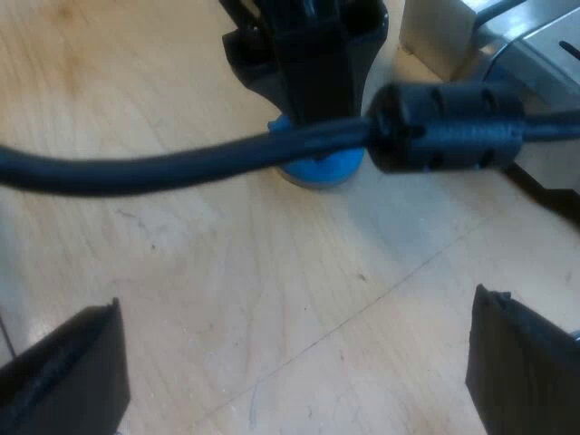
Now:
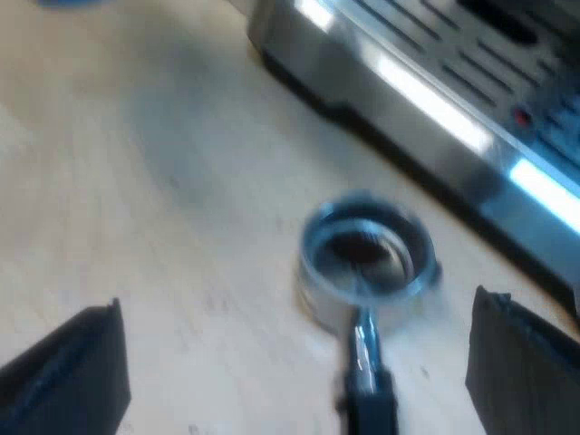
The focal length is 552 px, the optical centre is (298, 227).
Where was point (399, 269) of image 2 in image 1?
out of view
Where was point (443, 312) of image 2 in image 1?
out of view
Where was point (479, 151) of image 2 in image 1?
out of view
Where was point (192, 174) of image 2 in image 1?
[381, 269]
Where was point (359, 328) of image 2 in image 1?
out of view
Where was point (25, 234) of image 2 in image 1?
[207, 333]
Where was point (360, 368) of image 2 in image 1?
out of view
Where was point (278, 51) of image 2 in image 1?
hidden
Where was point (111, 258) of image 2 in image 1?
[296, 370]
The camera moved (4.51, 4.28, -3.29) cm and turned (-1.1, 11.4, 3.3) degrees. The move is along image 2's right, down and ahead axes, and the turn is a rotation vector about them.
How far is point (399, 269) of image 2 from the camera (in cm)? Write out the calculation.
In image 1: out of view, so can't triangulate
Estimated depth ≈ 25.8 cm
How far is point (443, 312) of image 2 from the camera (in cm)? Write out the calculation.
In image 1: out of view, so can't triangulate
Estimated depth ≈ 27.5 cm
